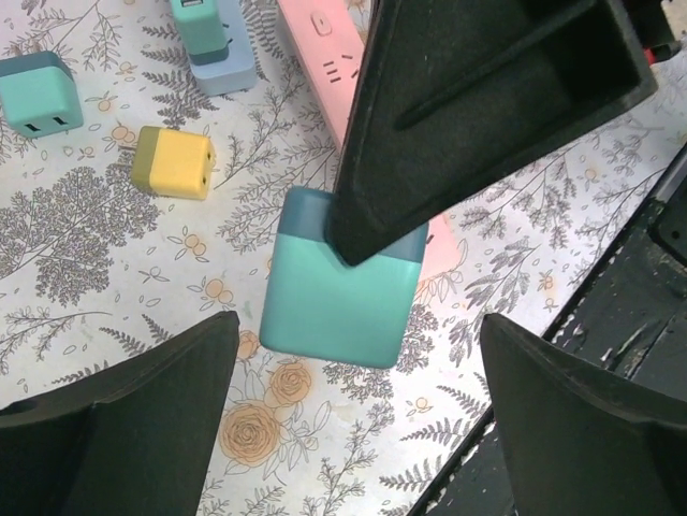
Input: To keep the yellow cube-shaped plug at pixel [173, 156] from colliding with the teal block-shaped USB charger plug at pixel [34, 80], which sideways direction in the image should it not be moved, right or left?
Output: left
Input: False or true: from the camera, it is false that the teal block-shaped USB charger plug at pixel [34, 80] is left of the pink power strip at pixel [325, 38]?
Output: false
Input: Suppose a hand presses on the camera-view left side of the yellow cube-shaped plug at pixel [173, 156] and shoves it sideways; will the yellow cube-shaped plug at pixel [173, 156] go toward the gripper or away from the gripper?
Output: toward the gripper
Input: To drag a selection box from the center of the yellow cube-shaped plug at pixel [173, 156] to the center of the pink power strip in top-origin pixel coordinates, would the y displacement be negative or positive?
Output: negative
